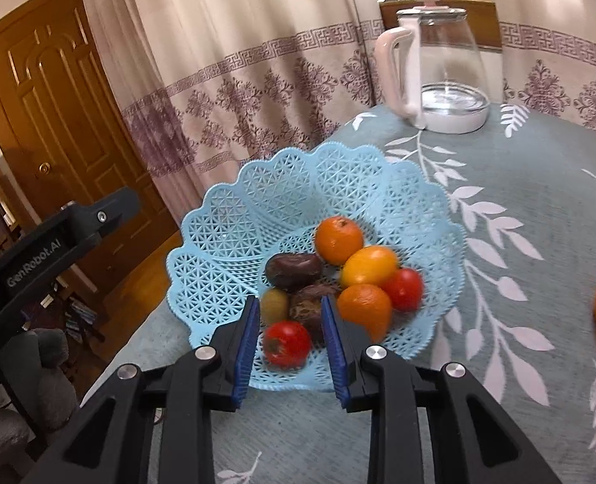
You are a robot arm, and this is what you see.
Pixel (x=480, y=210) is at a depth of 21 centimeters.
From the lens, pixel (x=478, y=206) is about 22 centimeters away.
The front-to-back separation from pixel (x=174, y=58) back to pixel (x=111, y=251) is 64 centimeters.
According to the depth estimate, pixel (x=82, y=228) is 8 centimeters from the camera.
